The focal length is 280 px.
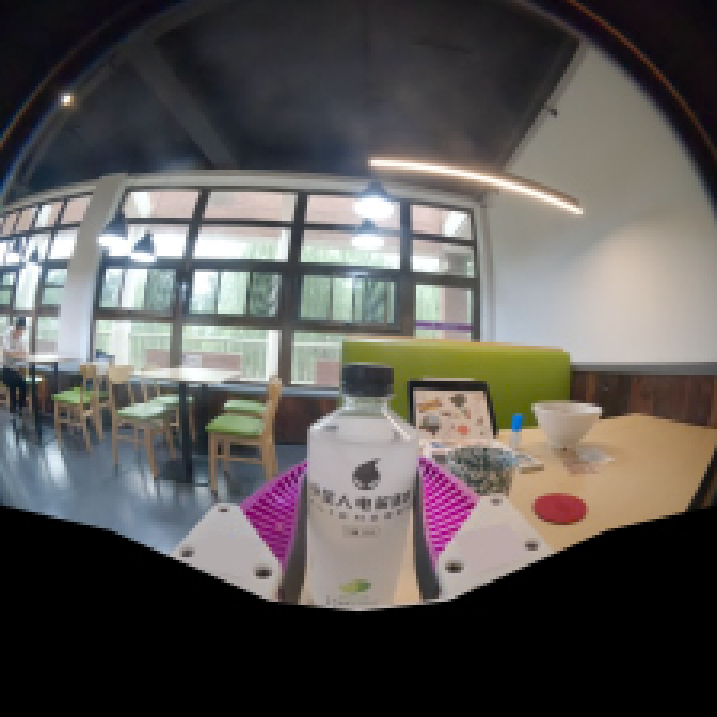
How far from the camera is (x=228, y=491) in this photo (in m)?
1.673

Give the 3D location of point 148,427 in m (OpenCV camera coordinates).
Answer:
(-1.543, 0.514, 1.548)

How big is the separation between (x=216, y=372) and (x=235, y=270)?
136.1 cm

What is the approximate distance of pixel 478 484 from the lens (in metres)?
0.249

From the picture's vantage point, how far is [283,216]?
10.014 feet

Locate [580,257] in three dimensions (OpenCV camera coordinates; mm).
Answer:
(1556, -700, 1395)

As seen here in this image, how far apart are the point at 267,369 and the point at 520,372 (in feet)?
8.725

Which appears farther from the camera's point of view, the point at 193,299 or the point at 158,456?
the point at 193,299

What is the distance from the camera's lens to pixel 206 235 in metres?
2.827

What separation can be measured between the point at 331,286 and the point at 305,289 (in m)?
0.302

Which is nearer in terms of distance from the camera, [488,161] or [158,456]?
[158,456]

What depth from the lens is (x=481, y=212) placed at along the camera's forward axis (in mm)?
3085

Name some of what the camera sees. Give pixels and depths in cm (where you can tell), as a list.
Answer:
- white bowl-shaped cup (568, 420): 46.0 cm
- green sofa (481, 376)
- pale wooden table (635, 481)
- clear plastic water bottle (363, 497)
- dark bowl (484, 468): 27.0 cm
- red coaster (558, 507): 25.8 cm

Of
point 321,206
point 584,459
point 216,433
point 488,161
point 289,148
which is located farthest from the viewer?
point 321,206

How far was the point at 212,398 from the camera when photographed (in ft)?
9.006

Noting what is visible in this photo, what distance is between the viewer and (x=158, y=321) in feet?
8.674

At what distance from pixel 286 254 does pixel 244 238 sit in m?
0.576

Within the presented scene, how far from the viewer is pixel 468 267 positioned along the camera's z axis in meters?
3.342
